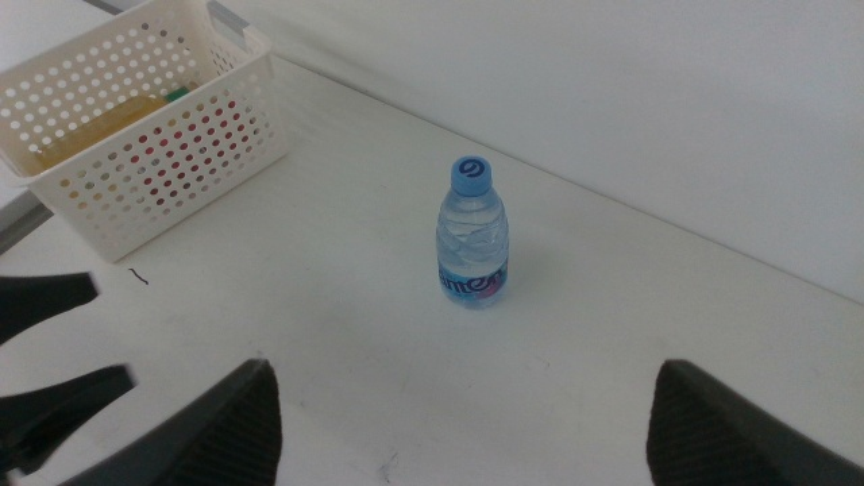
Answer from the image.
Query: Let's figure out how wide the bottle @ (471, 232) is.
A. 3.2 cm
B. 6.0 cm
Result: B.
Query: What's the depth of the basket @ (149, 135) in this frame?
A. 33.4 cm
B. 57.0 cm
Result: B.
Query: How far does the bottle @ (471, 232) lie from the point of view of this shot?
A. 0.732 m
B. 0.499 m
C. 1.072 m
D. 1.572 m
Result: B.
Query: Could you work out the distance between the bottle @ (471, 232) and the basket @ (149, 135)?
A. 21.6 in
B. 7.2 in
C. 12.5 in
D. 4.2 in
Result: C.
